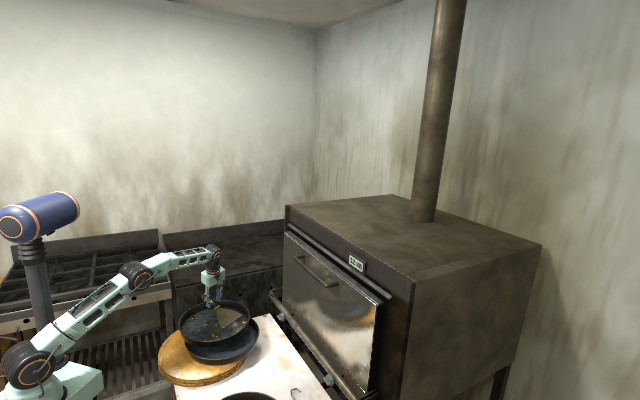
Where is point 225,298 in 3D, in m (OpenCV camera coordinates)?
(-0.609, 0.635, 2.128)

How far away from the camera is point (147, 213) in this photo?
2.387 m

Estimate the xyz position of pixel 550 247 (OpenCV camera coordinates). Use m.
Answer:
(0.938, 0.193, 1.343)

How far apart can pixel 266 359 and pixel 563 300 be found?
4.136 feet

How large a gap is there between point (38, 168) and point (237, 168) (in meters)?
1.231

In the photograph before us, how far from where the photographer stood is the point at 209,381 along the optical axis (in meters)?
1.314

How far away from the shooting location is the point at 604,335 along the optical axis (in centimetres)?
121.2

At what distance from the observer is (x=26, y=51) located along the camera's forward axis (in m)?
1.857

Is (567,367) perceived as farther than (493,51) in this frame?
No

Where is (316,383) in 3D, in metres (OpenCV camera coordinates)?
(-0.014, 0.755, 1.359)

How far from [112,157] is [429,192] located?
2015 mm

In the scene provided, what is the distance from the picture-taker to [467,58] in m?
1.585

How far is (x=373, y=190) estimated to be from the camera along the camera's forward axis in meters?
2.274

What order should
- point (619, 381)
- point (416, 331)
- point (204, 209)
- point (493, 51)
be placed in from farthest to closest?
point (204, 209) > point (493, 51) > point (619, 381) > point (416, 331)

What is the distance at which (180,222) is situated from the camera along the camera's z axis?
2521mm

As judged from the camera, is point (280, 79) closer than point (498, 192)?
No

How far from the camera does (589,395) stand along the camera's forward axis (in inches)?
50.00

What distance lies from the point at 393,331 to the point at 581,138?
99.2cm

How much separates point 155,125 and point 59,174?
646 mm

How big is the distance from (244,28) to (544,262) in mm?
2357

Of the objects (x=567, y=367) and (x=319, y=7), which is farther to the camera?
(x=319, y=7)

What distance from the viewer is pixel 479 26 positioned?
1519 millimetres

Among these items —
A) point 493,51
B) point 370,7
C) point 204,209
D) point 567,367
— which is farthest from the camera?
point 204,209
